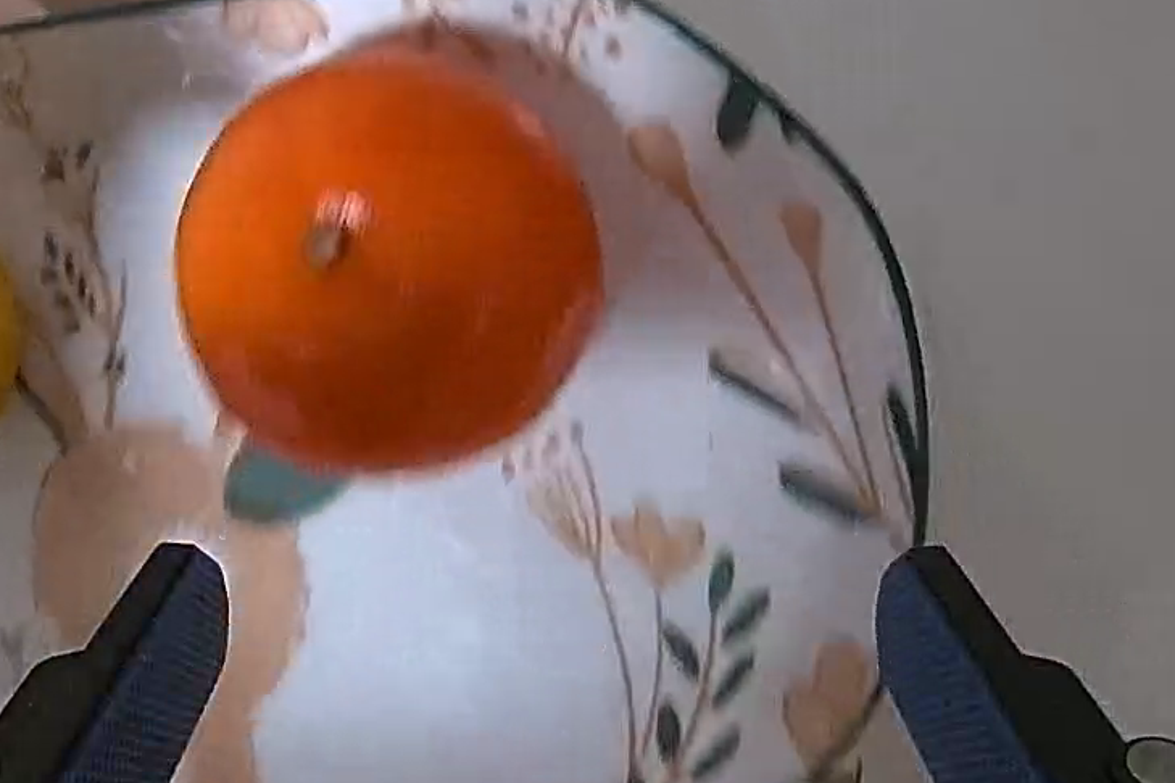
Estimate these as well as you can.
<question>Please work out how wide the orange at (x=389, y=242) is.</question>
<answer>57 millimeters.</answer>
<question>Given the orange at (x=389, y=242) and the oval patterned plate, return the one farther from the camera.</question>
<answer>The oval patterned plate.</answer>
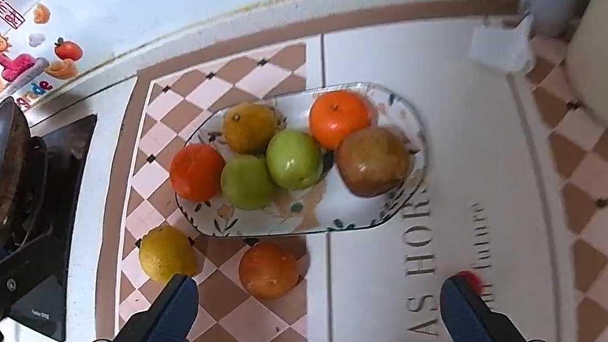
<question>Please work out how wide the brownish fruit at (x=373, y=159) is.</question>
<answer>60 millimeters.</answer>
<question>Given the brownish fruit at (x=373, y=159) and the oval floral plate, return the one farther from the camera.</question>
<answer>The oval floral plate.</answer>
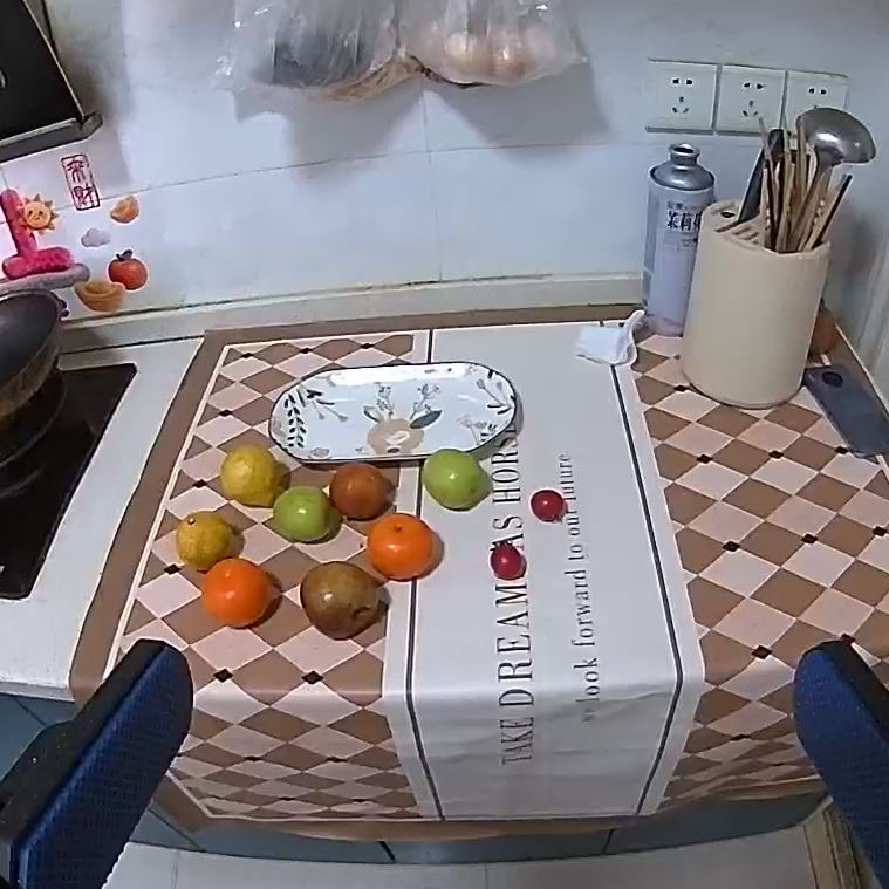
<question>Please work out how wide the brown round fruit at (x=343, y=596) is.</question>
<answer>67 millimeters.</answer>
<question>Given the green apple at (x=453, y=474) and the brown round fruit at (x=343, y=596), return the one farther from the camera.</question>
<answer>The green apple.</answer>
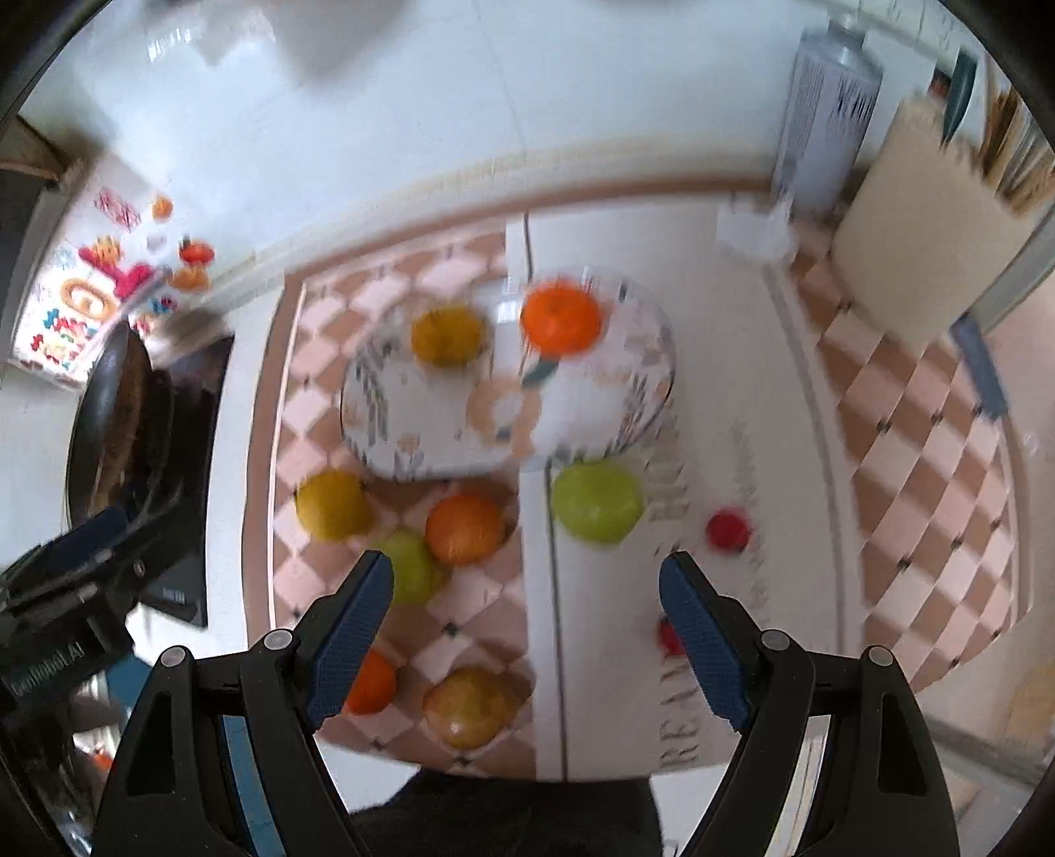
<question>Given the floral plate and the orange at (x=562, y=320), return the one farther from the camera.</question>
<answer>The floral plate.</answer>
